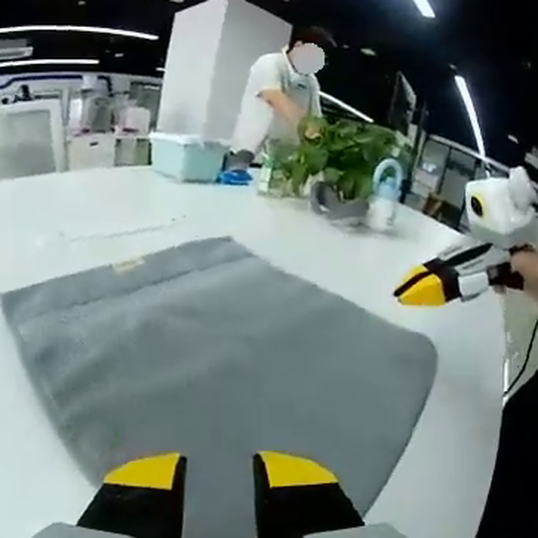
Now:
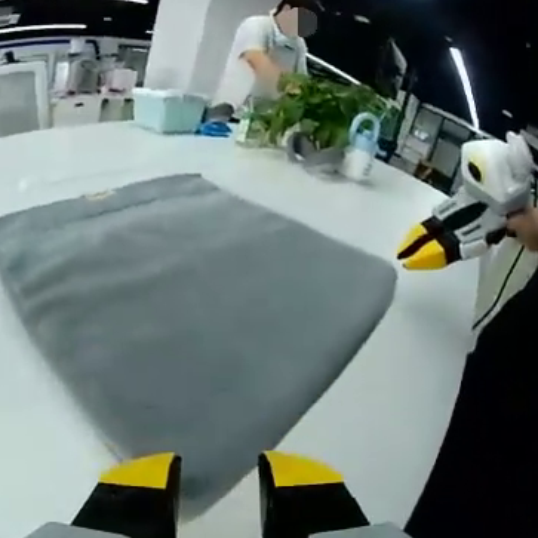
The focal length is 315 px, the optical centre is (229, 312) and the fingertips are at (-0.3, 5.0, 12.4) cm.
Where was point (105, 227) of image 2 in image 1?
[136, 305]
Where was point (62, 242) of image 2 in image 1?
[90, 324]
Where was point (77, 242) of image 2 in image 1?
[106, 324]
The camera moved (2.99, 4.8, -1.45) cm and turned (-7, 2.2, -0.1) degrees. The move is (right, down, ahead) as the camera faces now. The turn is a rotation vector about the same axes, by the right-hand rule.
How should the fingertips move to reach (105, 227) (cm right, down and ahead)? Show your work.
Same point in image 1: (136, 305)
Lens distortion: too large to triangulate
Estimated depth: about 30.8 cm
Right of the camera: about -13.2 cm
Down from the camera: about -9.0 cm
Offset = (right, down, depth) - fingertips = (-13.2, -9.0, 30.8) - (-0.3, 5.0, 12.4) = (-12.9, -14.0, 18.4) cm
Between the fingers? no
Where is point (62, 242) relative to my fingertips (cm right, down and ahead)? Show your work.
Same point in image 1: (90, 324)
Lens distortion: too large to triangulate
Estimated depth: about 27.4 cm
Right of the camera: about -16.5 cm
Down from the camera: about -6.9 cm
Offset = (right, down, depth) - fingertips = (-16.5, -6.9, 27.4) - (-0.3, 5.0, 12.4) = (-16.2, -11.9, 15.0) cm
Between the fingers? no
